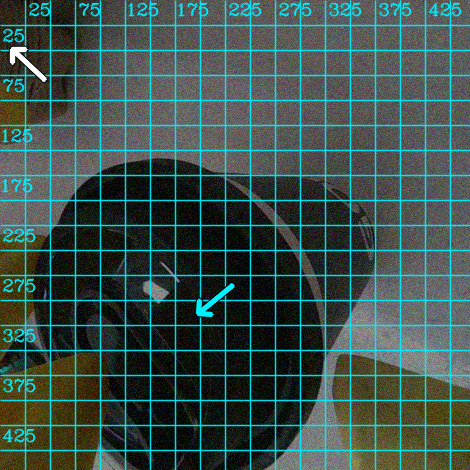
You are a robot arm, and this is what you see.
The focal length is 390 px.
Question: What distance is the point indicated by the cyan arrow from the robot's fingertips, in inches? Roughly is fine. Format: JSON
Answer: {"answer_in": 1}

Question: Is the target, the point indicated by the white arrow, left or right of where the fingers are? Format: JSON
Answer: {"answer": "left"}

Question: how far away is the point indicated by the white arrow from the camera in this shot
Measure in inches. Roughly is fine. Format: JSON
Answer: {"answer_in": 9}

